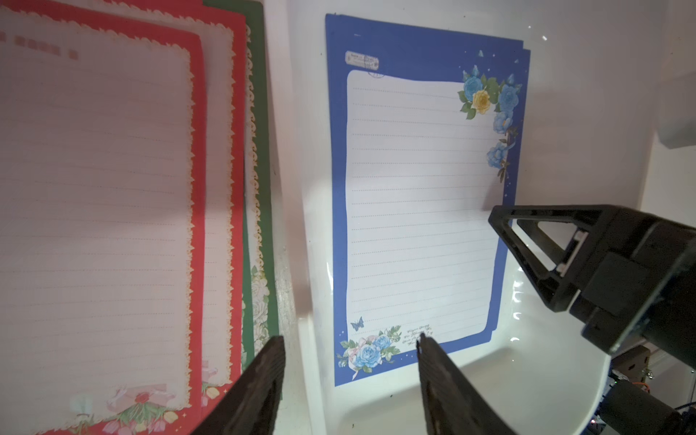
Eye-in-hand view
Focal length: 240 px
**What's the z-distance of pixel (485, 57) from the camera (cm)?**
19.4 cm from the camera.

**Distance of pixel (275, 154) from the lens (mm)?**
I'd estimate 159 mm.

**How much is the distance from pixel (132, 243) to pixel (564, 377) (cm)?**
It comes to 36.3 cm.

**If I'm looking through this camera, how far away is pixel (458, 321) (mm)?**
237 mm or so.

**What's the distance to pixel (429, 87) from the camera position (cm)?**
Maybe 18.3 cm.

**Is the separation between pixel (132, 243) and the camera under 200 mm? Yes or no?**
yes

